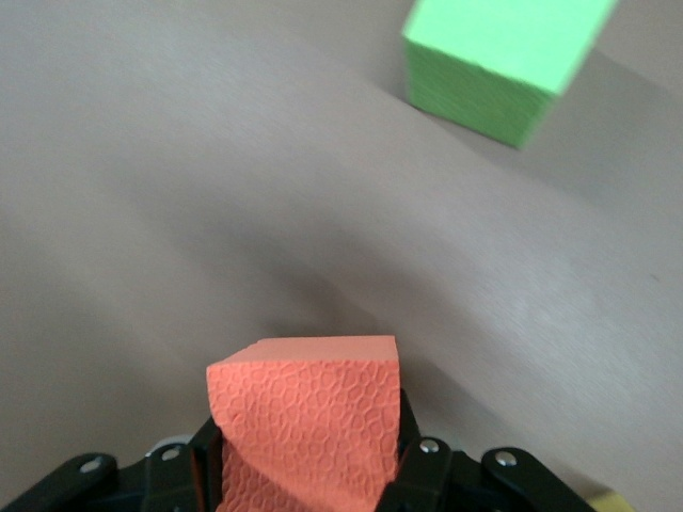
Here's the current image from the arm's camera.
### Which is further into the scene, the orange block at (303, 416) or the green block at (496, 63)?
The green block.

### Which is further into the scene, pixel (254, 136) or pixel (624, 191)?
Pixel (254, 136).

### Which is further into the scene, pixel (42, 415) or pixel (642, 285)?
Pixel (42, 415).

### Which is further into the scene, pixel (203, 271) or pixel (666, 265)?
Pixel (203, 271).

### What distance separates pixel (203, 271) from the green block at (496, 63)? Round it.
7 inches.

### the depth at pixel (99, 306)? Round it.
9 inches.

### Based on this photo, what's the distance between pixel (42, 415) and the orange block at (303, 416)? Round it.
8 inches.

